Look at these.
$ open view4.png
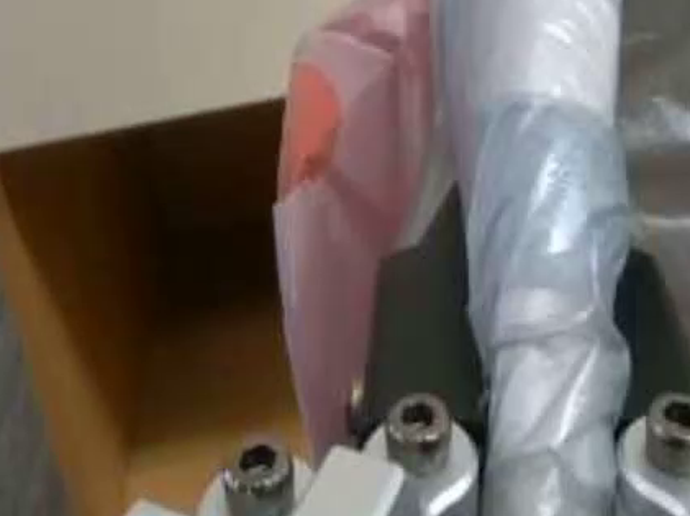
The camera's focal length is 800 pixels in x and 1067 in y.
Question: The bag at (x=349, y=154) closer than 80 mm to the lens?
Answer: no

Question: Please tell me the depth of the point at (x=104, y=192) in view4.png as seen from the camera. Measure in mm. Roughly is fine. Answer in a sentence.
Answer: I'd estimate 542 mm.

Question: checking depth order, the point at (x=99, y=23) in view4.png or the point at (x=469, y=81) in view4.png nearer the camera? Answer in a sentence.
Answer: The closer one is the point at (x=469, y=81) in view4.png.

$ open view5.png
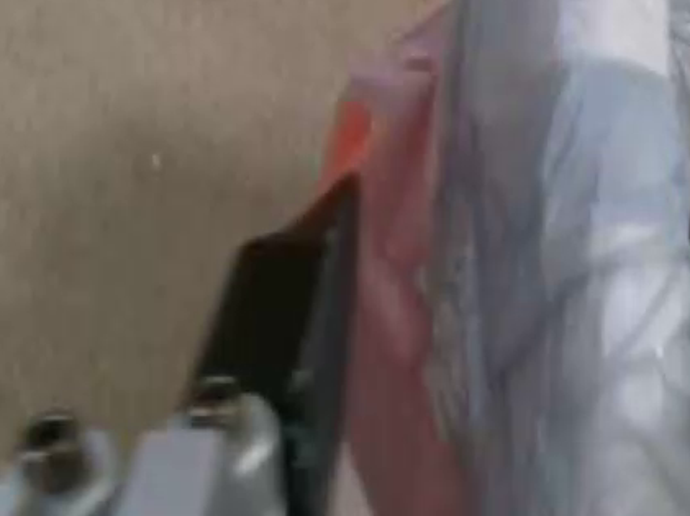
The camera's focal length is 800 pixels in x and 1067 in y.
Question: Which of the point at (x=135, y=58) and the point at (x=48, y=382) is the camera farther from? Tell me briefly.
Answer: Farther: the point at (x=135, y=58)

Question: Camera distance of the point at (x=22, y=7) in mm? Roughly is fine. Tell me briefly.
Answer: 380 mm from the camera.

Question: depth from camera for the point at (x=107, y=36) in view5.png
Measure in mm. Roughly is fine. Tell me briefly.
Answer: 389 mm.

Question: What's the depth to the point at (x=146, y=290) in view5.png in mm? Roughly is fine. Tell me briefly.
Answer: Looks like 359 mm.

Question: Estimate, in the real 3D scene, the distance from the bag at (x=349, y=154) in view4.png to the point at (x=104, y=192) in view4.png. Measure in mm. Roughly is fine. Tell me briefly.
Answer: Just about 431 mm.

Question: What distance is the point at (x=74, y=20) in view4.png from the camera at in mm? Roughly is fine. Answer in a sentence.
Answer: The depth is 343 mm.

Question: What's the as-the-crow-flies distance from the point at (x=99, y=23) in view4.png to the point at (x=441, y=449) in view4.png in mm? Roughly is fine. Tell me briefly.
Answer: 289 mm or so.

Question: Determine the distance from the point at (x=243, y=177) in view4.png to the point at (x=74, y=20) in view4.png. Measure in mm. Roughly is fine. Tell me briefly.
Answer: Looks like 360 mm.

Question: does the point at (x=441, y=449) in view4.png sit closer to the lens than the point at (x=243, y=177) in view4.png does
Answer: yes

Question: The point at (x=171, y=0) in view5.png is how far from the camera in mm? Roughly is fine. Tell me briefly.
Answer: Around 404 mm.

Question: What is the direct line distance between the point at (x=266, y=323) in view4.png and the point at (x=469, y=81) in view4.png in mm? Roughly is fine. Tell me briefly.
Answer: Somewhere around 518 mm.

